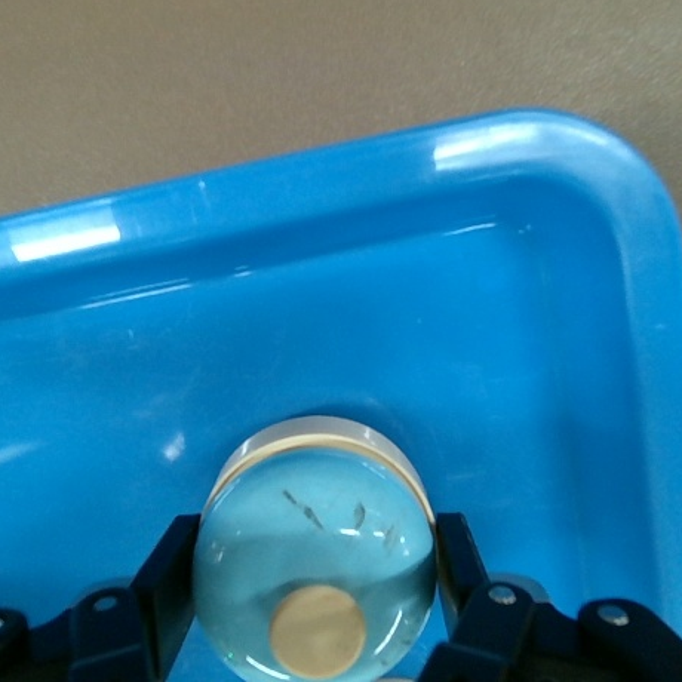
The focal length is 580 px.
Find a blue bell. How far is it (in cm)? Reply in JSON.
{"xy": [315, 544], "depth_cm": 12.0}
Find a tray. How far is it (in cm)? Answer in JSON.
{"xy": [575, 310], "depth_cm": 14.6}
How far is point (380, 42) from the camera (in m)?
0.149
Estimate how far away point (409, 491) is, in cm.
13.6
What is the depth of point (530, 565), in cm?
17.1
